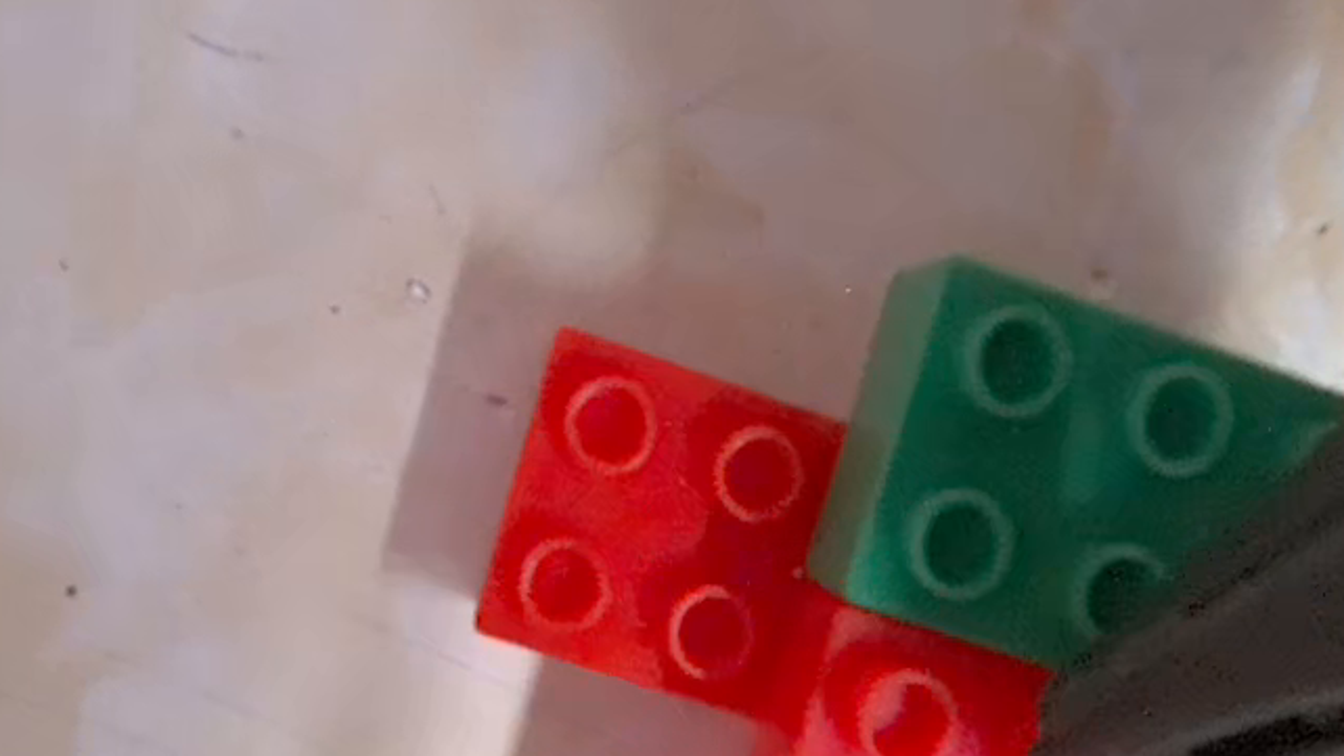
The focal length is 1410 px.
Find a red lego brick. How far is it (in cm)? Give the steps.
Pixel: (668, 493)
Edge pixels: (613, 674), (707, 377)
Apparent span = √((707 − 613)² + (674 − 377)²) = 312 px
True span ≈ 3.1 cm
Distance = focal length × true span / apparent span = 1410 × 3.1 / 312 = 14.0 cm
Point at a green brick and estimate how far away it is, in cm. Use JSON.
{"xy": [1058, 440], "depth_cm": 13.3}
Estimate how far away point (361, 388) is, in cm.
16.0
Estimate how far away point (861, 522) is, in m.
0.134
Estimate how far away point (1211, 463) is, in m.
0.133
